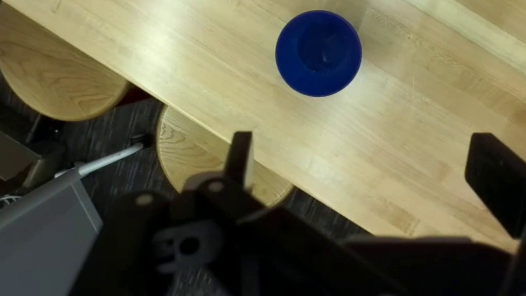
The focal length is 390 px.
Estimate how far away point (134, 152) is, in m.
1.45
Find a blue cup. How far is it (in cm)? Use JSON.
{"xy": [318, 51], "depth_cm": 39.4}
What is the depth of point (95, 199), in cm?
158.1
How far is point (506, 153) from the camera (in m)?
0.14
